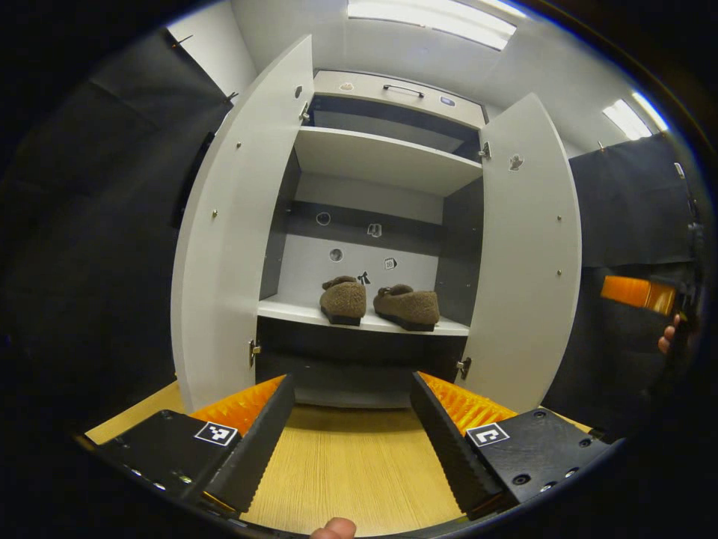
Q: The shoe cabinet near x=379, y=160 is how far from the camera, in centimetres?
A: 58.5
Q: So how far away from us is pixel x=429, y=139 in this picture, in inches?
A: 25.8
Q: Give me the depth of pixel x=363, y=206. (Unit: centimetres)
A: 74.5
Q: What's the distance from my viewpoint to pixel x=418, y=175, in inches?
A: 25.0
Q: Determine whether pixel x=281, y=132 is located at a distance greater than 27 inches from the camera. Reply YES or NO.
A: NO
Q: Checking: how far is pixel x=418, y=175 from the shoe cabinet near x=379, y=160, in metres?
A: 0.131
